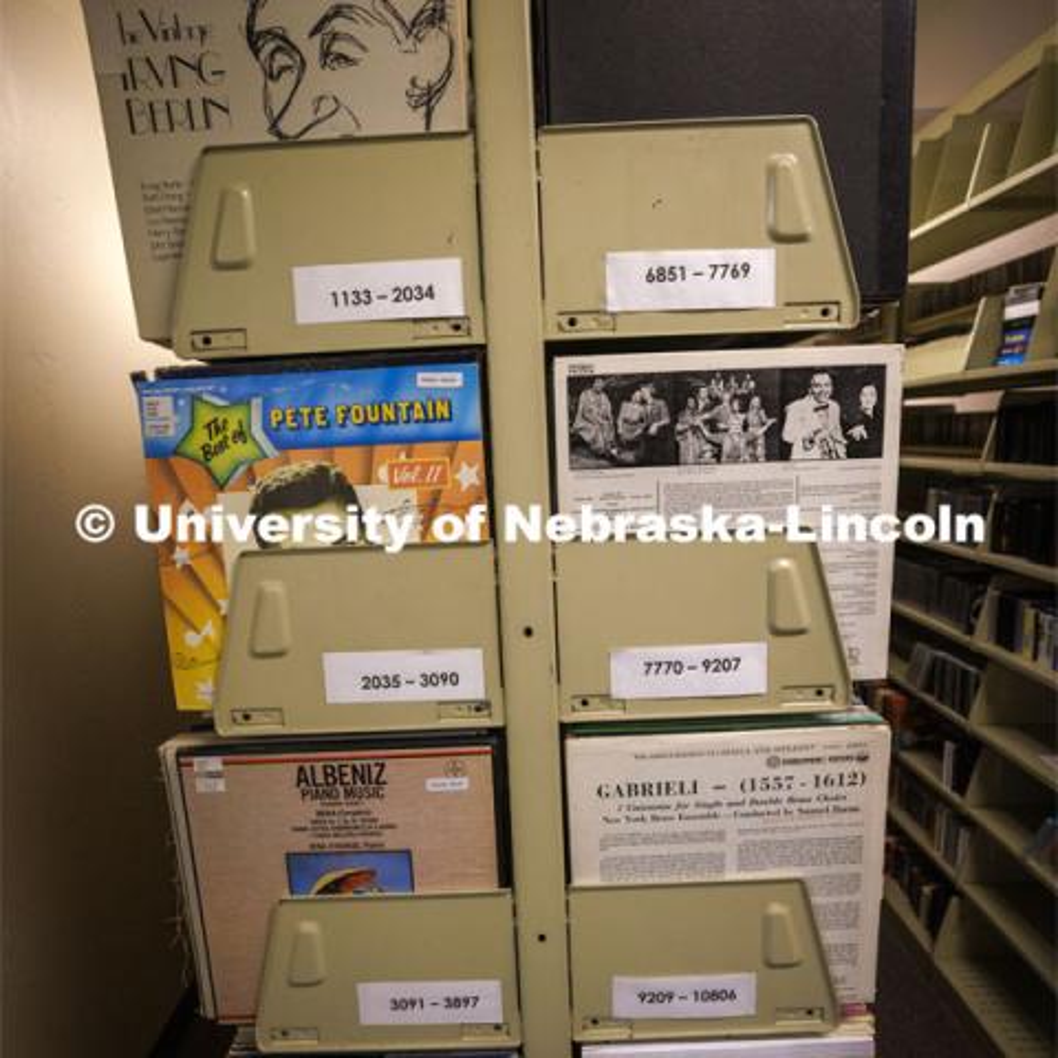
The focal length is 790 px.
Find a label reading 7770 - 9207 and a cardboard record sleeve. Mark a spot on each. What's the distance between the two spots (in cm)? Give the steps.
Label reading 7770 - 9207: at (688, 671), depth ≈ 70.9 cm
Cardboard record sleeve: at (322, 834), depth ≈ 73.9 cm
Gap in the image plane ≈ 37.3 cm
Depth gap = 73.9 − 70.9 = 3.0 cm
Distance = √(gap in the image plane² + depth gap²) = √(37.3² + 3.0²) = 37.4 cm
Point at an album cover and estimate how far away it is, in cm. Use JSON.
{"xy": [296, 468], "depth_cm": 69.4}
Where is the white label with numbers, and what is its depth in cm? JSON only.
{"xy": [691, 281], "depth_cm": 67.4}
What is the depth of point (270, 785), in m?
0.73
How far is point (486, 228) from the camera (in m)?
0.66
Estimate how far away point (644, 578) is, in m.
0.70
